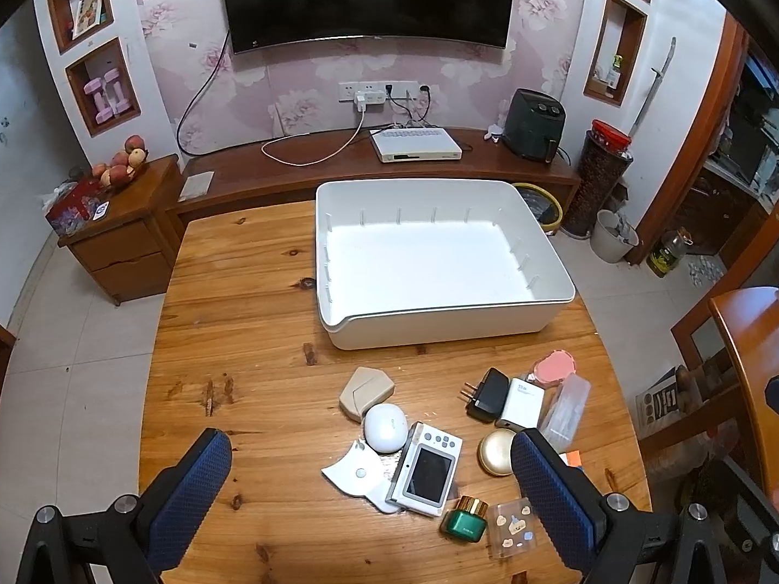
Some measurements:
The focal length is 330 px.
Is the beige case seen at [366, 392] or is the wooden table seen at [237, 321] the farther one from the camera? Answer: the wooden table
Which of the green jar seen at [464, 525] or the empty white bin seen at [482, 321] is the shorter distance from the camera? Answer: the green jar
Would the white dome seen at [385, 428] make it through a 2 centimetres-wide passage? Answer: no
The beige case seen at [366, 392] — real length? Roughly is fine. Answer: 6 centimetres
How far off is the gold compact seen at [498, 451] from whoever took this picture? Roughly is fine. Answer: 32 centimetres
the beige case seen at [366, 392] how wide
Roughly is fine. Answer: 4 centimetres
